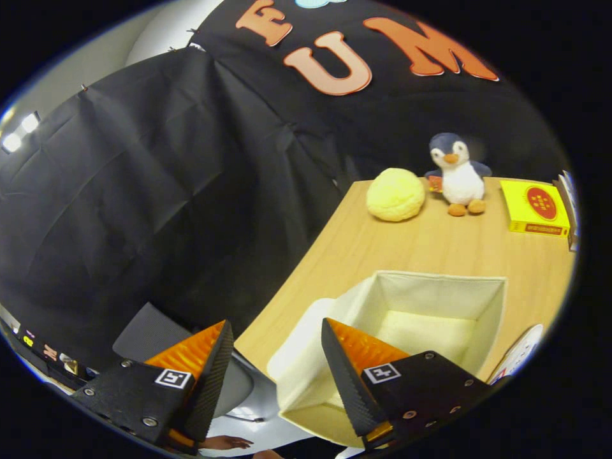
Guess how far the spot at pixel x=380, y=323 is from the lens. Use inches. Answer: 12.7 inches
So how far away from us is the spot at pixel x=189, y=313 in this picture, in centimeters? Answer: 79.8 centimeters
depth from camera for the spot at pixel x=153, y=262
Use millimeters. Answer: 682 millimeters
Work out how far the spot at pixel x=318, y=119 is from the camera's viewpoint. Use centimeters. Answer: 83.6 centimeters
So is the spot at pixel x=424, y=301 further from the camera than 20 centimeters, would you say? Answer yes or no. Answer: yes
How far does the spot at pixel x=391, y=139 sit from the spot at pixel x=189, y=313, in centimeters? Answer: 125.2 centimeters
